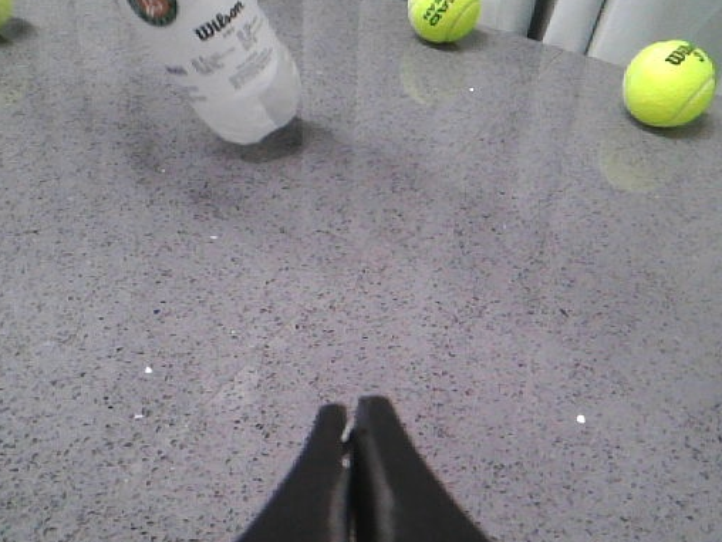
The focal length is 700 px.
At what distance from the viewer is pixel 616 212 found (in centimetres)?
48.3

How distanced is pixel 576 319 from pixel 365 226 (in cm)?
13.9

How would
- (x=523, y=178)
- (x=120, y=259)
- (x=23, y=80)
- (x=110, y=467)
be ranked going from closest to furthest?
(x=110, y=467)
(x=120, y=259)
(x=523, y=178)
(x=23, y=80)

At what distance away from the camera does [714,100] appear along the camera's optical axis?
2.048ft

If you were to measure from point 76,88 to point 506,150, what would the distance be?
1.100 feet

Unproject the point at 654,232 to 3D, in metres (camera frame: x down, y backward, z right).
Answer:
(-0.026, -0.470, 0.195)

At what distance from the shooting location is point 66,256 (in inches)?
15.74

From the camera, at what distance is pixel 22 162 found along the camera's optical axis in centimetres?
46.2

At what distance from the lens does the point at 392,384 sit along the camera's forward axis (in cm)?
35.1

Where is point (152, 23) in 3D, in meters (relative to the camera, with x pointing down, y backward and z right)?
(-0.140, -0.397, -0.118)

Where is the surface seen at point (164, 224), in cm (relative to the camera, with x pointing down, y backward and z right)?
(-2.9, -42.9, -12.1)

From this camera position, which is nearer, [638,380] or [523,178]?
[638,380]

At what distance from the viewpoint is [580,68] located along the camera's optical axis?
0.652m

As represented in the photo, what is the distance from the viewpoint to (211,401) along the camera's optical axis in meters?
0.334

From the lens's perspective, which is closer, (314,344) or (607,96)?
(314,344)

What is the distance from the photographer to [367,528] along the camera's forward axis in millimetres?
90

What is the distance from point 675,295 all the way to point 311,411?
23.5 cm

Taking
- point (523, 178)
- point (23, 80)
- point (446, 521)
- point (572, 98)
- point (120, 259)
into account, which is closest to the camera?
point (446, 521)

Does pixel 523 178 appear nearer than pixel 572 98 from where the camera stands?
Yes

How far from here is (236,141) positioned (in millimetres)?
485

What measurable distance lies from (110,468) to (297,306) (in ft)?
0.421

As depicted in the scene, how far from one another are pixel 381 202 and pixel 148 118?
0.192 metres

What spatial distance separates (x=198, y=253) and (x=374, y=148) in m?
0.170
